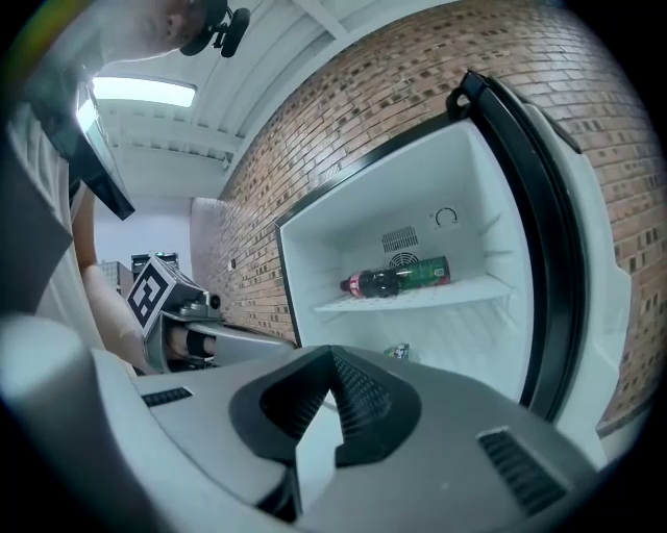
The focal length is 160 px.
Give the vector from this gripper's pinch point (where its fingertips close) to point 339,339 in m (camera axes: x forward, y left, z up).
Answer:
(0.289, -0.028, -0.151)

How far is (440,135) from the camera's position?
0.133 meters

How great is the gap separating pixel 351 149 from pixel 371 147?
0.096 meters

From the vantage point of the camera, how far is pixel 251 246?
1.195m

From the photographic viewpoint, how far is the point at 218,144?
1.219 m

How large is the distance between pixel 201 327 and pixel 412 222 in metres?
0.421

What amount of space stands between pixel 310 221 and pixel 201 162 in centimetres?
231.0

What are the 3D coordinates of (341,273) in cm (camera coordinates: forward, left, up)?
(45.6, -2.9, -2.7)

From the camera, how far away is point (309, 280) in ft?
1.214

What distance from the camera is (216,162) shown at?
1.583 m

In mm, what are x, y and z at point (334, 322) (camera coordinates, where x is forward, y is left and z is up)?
(397, -7, -153)

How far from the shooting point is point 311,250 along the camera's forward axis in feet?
1.290

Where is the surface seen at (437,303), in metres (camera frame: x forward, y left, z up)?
(0.187, -0.144, -0.054)

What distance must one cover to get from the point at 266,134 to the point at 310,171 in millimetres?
768

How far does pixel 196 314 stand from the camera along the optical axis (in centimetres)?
12.3

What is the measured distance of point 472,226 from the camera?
25.9cm

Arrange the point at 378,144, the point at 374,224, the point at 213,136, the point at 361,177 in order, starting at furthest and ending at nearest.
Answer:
the point at 213,136 > the point at 378,144 > the point at 374,224 > the point at 361,177

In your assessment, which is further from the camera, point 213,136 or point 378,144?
point 213,136

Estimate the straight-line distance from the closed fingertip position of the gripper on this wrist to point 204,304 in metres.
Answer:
0.140

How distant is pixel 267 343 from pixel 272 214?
1.005 m

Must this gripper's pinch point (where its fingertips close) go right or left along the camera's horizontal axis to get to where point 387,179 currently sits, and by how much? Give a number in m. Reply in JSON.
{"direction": "right", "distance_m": 0.093}

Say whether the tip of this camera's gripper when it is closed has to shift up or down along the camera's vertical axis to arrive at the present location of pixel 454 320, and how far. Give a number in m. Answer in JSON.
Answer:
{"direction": "down", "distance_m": 0.076}

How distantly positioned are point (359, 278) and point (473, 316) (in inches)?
10.92

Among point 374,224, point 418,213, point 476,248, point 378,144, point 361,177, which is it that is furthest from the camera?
point 378,144

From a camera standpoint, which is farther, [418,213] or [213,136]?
[213,136]

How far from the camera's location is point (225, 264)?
170.6cm

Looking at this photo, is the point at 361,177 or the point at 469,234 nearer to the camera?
the point at 361,177
